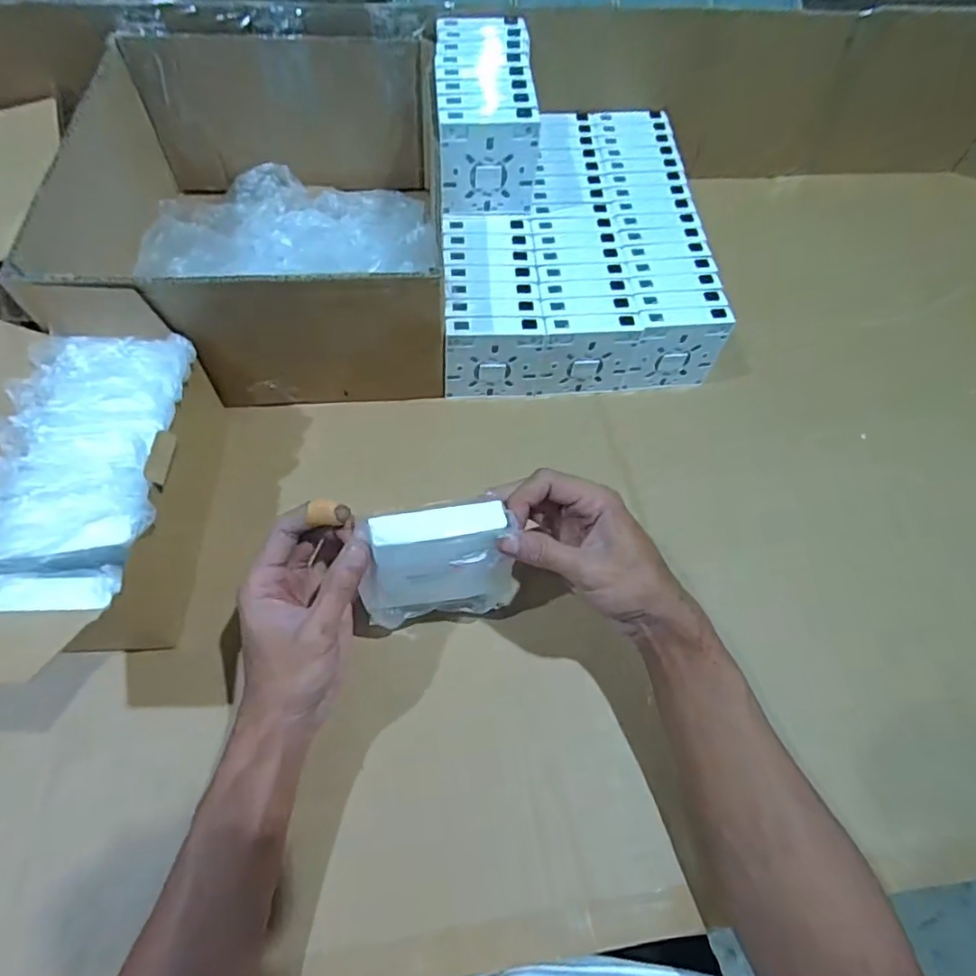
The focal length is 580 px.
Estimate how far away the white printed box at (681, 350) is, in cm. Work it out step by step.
Edge pixels: (641, 348), (735, 320)
True span ≈ 9.3 cm
Span in pixels = √((735 − 641)² + (348 − 320)²) = 98 px
Distance from the camera = focal length × true span / span in pixels = 580 × 9.3 / 98 = 55.0 cm
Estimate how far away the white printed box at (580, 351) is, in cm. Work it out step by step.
Edge pixels: (522, 360), (655, 353)
True span ≈ 12.5 cm
Span in pixels = √((655 − 522)² + (360 − 353)²) = 133 px
Distance from the camera = focal length × true span / span in pixels = 580 × 12.5 / 133 = 54.5 cm
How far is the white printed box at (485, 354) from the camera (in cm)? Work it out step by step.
Edge pixels: (464, 319), (464, 397)
True span ≈ 7.2 cm
Span in pixels = 397 − 319 = 78 px
Distance from the camera = focal length × true span / span in pixels = 580 × 7.2 / 78 = 53.5 cm
